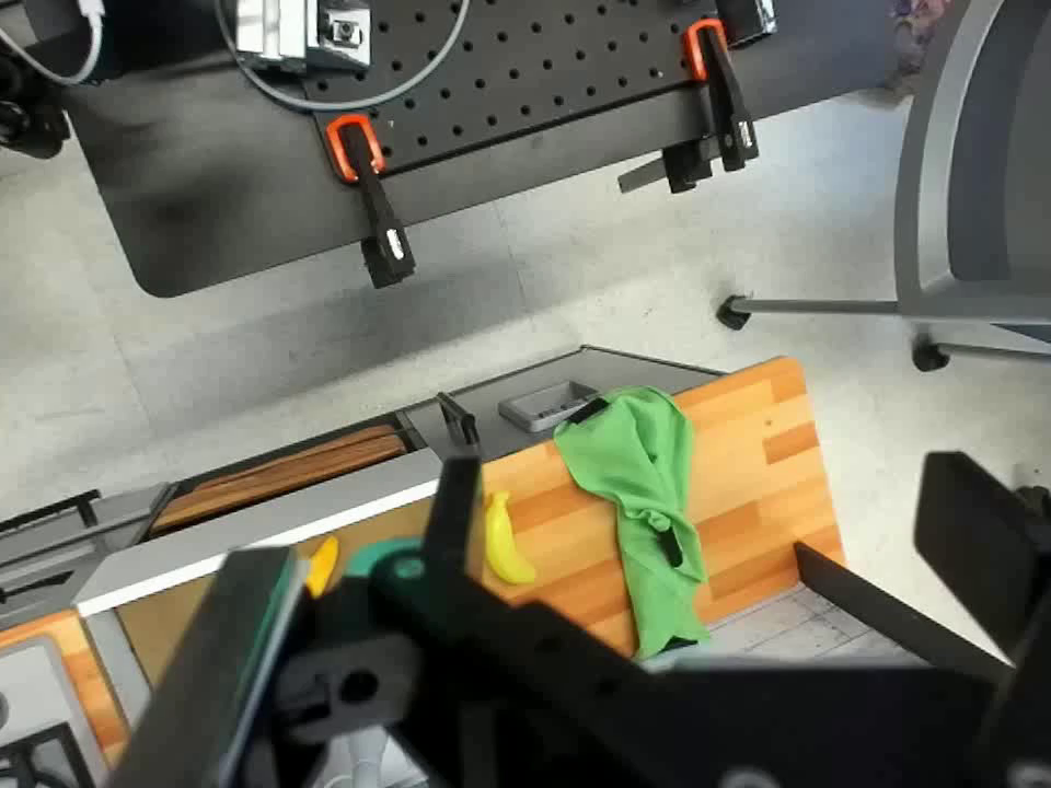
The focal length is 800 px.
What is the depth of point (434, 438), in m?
1.051
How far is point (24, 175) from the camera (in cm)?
114.8
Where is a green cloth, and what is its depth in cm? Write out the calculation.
Location: (625, 450)
Edges: (608, 394), (702, 639)
Size in pixels = sqrt((702 - 608)**2 + (639 - 394)**2) = 262 px
Real size ~ 26.4 cm
Distance = focal length * real size / size in pixels = 800 * 26.4 / 262 = 80.6 cm
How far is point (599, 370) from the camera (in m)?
1.134
